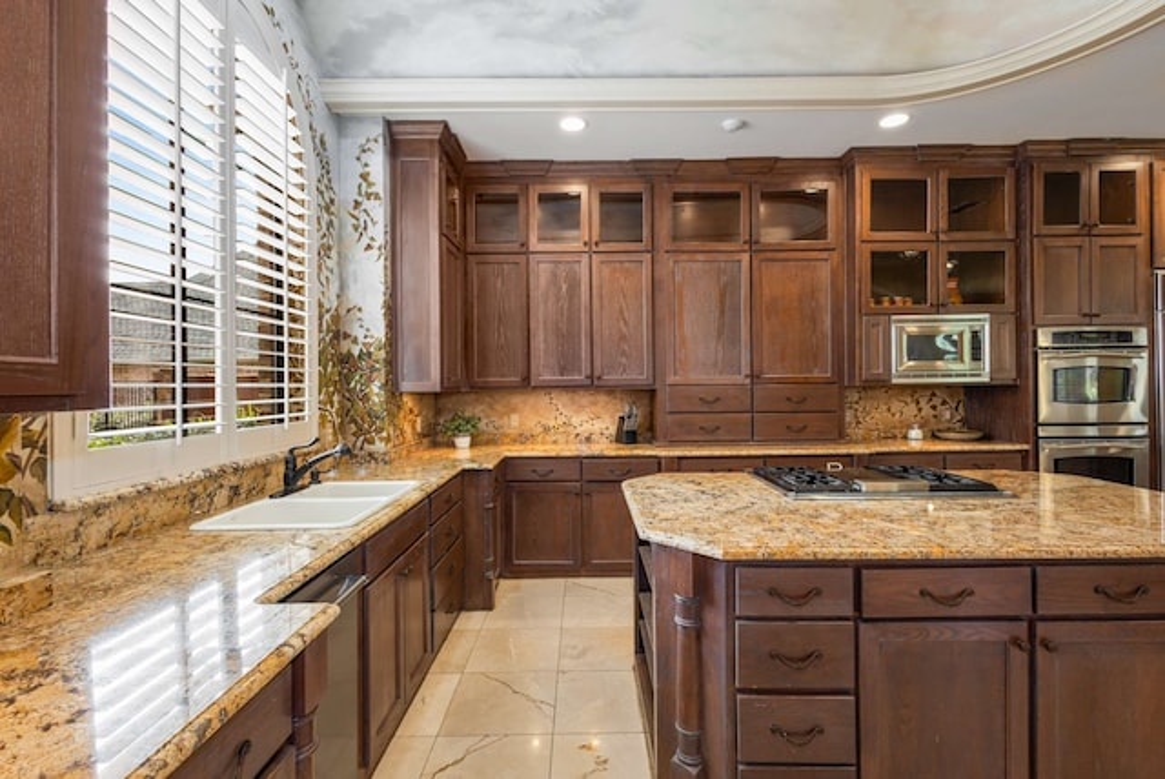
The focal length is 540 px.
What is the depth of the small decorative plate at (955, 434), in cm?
408.6
